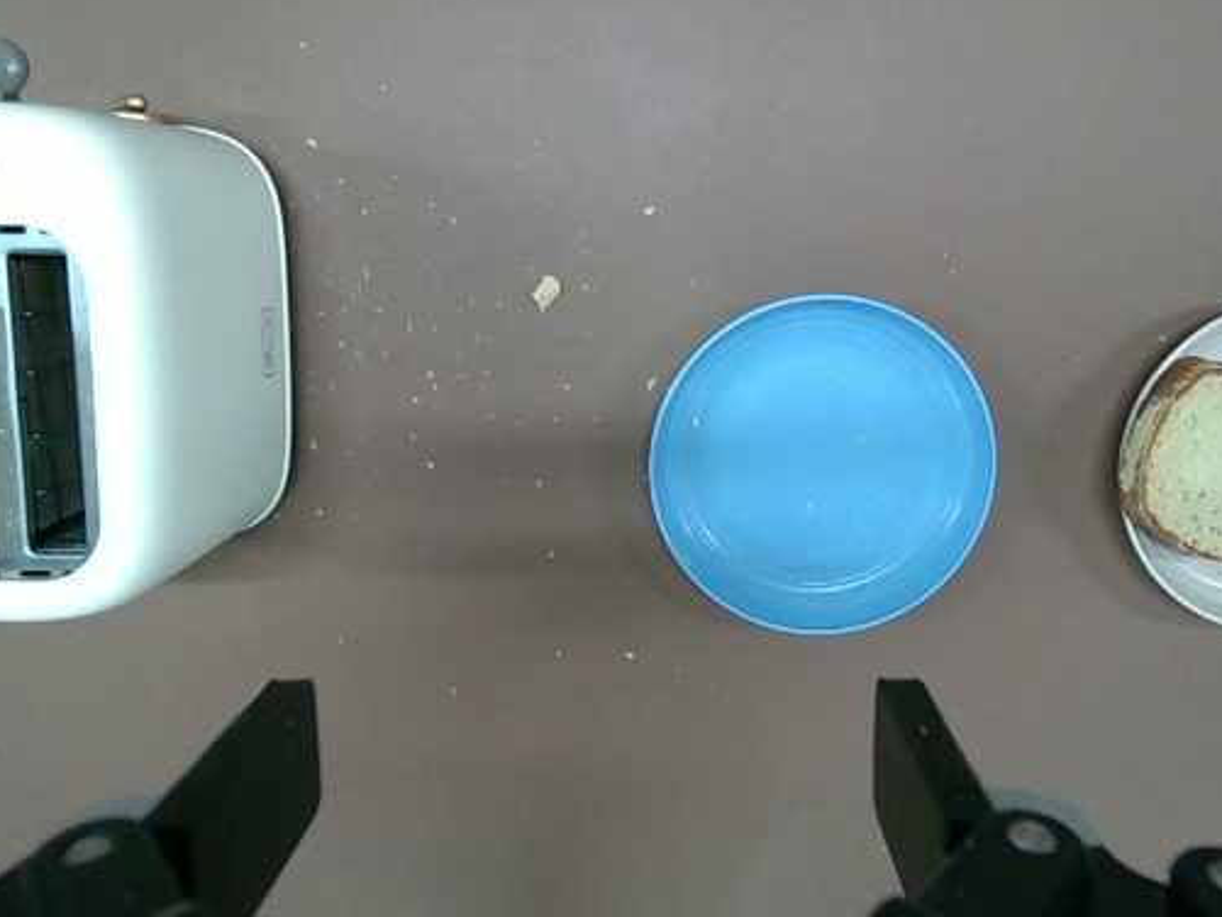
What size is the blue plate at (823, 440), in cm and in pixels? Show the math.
Actual span ~ 19.7 cm
Opposite edges: (650, 464), (996, 464)
Span in pixels = 996 - 650 = 346 px
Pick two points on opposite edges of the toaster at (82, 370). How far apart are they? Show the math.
Actual span ~ 21.2 cm
Opposite edges: (71, 109), (94, 611)
Span in pixels = sqrt((94 - 71)**2 + (611 - 109)**2) = 503 px
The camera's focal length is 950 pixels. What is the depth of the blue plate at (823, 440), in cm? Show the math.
Distance = focal length * actual span / span in pixels = 950 * 19.7 / 346 = 54.1 cm
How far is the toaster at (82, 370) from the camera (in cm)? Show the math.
Distance = focal length * actual span / span in pixels = 950 * 21.2 / 503 = 40.0 cm
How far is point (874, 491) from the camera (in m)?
0.56
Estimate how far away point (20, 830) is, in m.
0.58
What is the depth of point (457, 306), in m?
0.55
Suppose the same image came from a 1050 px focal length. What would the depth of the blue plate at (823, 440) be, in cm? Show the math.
Distance = focal length * actual span / span in pixels = 1050 * 19.7 / 346 = 59.8 cm
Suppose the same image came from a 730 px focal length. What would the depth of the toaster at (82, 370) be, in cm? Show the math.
Distance = focal length * actual span / span in pixels = 730 * 21.2 / 503 = 30.8 cm
